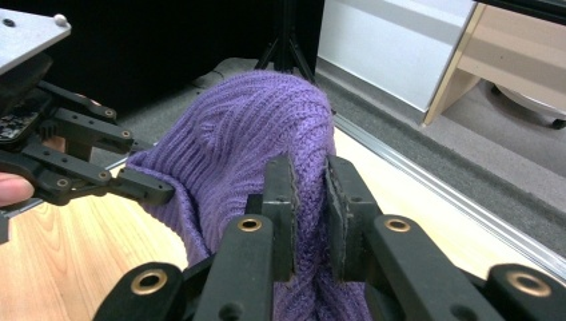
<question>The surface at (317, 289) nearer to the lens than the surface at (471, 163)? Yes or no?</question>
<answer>Yes.</answer>
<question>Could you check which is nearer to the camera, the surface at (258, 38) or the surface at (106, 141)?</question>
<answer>The surface at (106, 141) is the nearer one.</answer>
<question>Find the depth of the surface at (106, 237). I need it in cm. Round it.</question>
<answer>Looks like 40 centimetres.</answer>
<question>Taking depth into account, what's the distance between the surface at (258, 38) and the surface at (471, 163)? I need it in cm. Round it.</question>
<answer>It's about 129 centimetres.</answer>
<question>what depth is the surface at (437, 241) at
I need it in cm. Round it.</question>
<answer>The surface at (437, 241) sits about 40 centimetres away.</answer>
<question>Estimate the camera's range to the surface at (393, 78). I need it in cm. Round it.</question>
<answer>The camera is 144 centimetres from the surface at (393, 78).</answer>
